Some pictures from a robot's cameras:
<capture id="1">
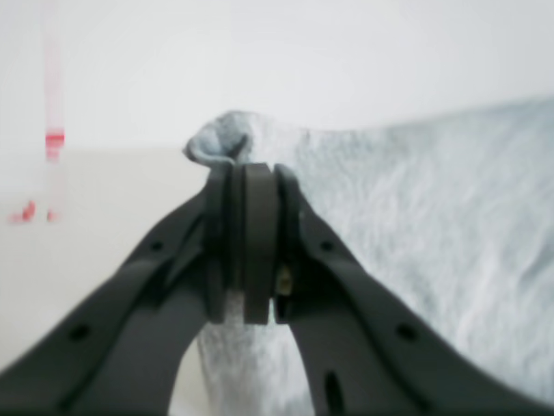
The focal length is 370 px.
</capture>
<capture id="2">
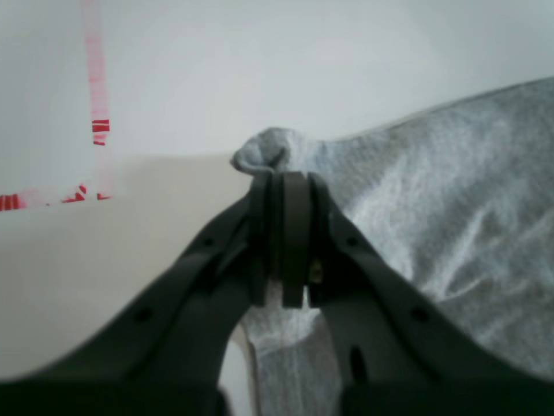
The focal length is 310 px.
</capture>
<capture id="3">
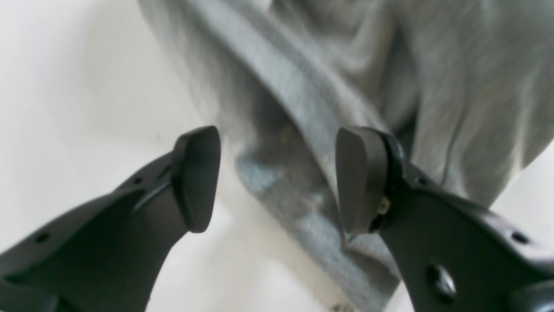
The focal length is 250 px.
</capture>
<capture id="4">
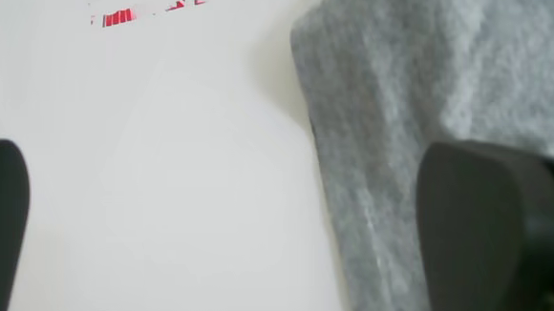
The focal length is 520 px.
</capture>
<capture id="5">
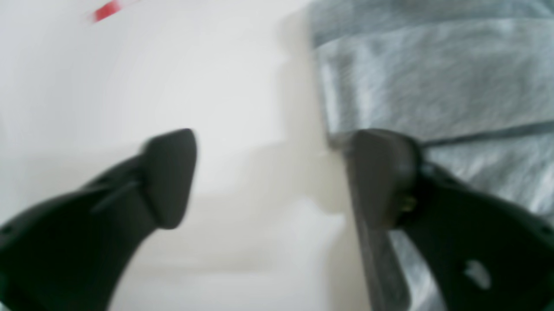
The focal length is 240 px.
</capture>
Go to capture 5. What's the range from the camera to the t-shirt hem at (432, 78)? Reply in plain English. The image puts the t-shirt hem at (432, 78) at a depth of 11.9 cm.
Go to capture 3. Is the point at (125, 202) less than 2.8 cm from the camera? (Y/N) N
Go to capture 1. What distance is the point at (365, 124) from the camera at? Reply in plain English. The distance from the camera to the point at (365, 124) is 17.3 cm.
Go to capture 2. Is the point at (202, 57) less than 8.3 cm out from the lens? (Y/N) N
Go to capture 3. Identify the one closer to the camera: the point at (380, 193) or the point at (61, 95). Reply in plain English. When the point at (380, 193) and the point at (61, 95) are compared by distance to the camera, the closer is the point at (380, 193).
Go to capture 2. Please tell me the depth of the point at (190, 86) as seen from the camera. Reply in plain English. Measured from the camera, the point at (190, 86) is 16.9 cm away.
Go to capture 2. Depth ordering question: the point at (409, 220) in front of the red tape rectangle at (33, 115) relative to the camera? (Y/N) Y
